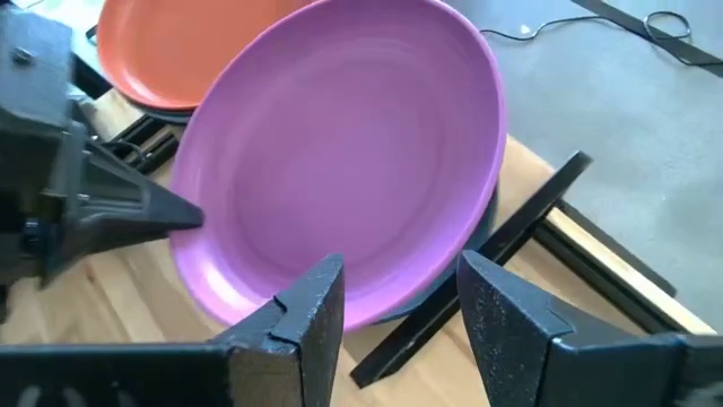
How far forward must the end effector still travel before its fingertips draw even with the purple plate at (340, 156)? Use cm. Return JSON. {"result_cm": 10.8}
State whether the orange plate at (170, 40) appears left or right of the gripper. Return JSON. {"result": "left"}
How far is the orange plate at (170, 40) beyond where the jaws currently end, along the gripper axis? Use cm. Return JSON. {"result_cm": 25.3}
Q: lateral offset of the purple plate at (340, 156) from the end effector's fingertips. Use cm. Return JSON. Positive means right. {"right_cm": -2.6}
